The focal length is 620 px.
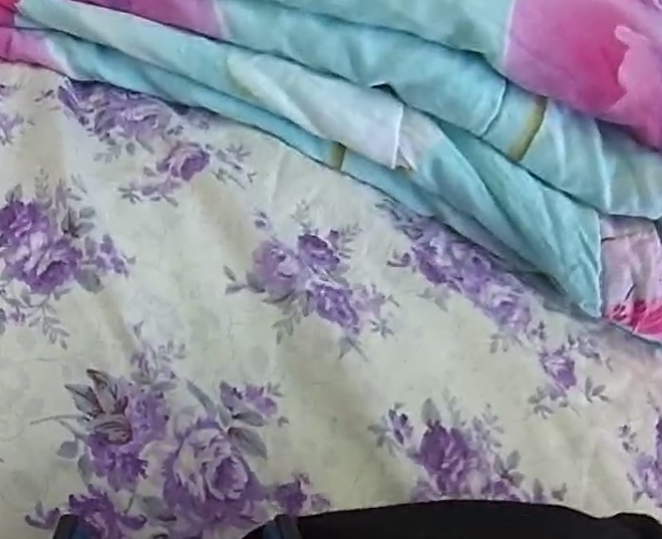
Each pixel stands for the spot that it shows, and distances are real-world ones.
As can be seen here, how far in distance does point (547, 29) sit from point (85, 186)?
179 mm

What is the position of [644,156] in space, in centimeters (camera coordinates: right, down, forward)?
(12.7, -4.9, 22.3)

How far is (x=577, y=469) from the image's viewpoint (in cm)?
19.6

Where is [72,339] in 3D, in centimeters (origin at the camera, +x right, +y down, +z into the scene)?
(-7.2, 1.9, 16.1)

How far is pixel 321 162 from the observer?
249 mm

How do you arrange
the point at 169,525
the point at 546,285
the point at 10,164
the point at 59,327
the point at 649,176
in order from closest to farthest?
the point at 169,525 → the point at 59,327 → the point at 10,164 → the point at 649,176 → the point at 546,285

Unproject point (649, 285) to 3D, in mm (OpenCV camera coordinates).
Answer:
(132, 1, 230)

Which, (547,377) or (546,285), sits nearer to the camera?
(547,377)

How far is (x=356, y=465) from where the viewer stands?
0.551 feet

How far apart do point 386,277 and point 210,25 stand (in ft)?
0.40

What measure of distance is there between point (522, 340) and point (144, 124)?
16.6 cm

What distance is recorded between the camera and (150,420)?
0.507ft

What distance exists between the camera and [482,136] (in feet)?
0.76

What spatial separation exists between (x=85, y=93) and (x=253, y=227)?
0.10 m

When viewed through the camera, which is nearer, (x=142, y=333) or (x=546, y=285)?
(x=142, y=333)

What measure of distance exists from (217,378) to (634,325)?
176 mm

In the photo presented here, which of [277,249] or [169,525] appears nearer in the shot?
[169,525]

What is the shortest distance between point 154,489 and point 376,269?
112 millimetres

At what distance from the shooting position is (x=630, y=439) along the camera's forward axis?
21.4 cm

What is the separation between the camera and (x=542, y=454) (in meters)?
0.20

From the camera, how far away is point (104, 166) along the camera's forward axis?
0.692 feet

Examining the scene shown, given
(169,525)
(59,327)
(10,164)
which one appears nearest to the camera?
(169,525)

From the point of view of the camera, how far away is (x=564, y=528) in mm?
150
